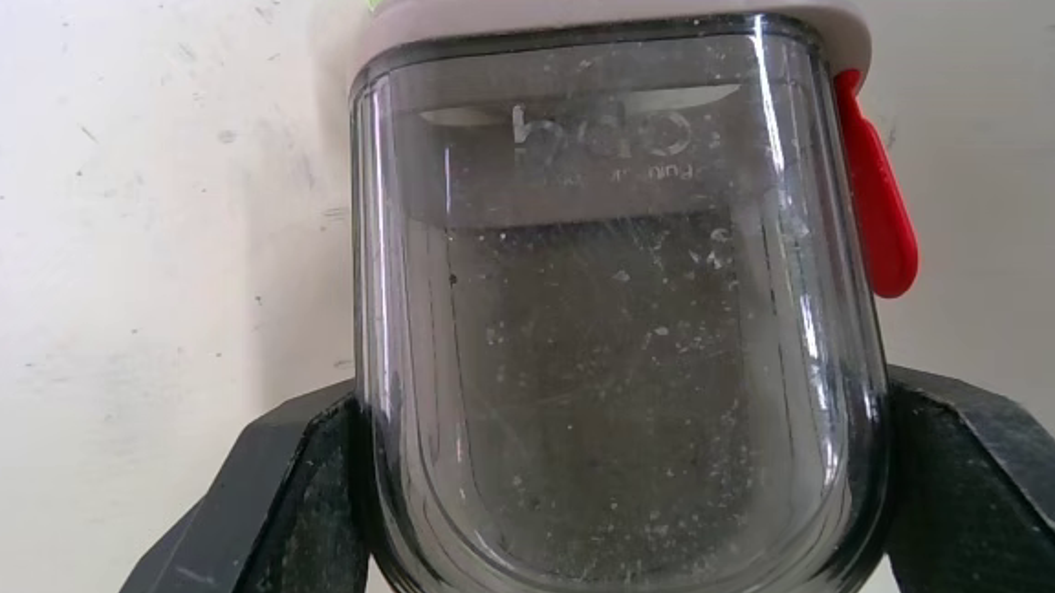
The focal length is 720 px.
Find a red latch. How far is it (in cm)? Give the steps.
Location: (876, 191)
Endpoints: (855, 72), (899, 295)
Size in pixels = √((899 - 855)² + (295 - 72)²) = 227 px
Actual size ≈ 3.2 cm
Depth = focal length · actual size / size in pixels = 720 · 3.2 / 227 = 10.1 cm
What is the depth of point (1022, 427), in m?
0.071
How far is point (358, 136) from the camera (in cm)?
9.6
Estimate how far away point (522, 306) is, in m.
0.087
